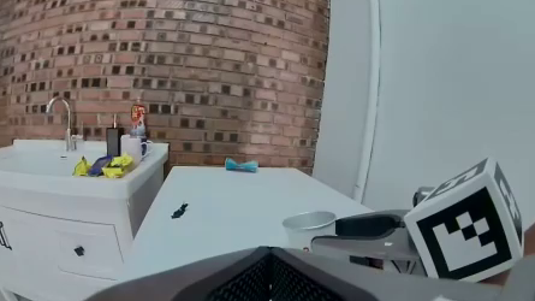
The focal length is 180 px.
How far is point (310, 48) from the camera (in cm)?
95.9
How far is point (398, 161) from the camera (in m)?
0.60
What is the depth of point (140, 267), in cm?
20.6
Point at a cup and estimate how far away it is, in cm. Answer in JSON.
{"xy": [302, 230], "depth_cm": 20.6}
